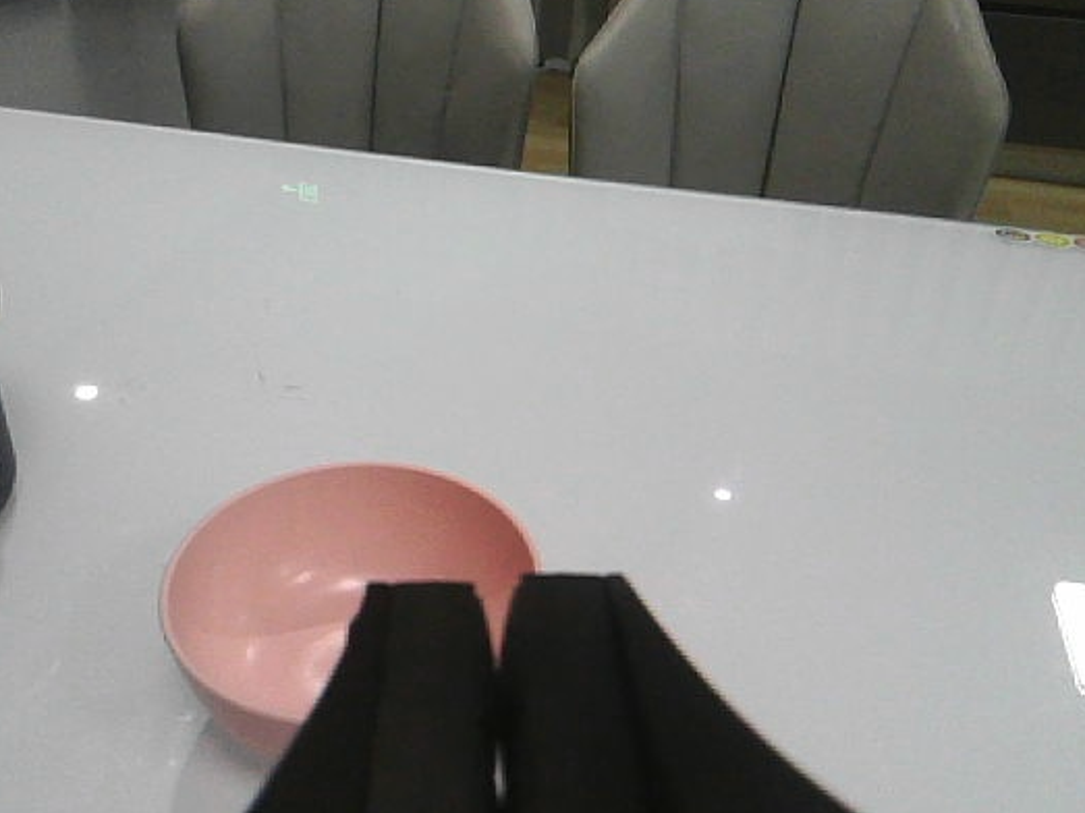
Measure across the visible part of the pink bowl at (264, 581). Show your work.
True size ≈ 13.2 cm
Edge pixels: (179, 660), (501, 506)
Size in the image = √((501 - 179)² + (660 - 506)²) = 357 px
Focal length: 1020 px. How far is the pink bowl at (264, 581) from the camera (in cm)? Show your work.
Depth = focal length × true size / size in the image = 1020 × 13.2 / 357 = 37.7 cm
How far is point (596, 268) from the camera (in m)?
0.717
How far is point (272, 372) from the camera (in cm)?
59.3
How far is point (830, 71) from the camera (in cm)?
114.5
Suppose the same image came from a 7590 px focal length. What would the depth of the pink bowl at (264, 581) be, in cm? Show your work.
Depth = focal length × true size / size in the image = 7590 × 13.2 / 357 = 280.6 cm
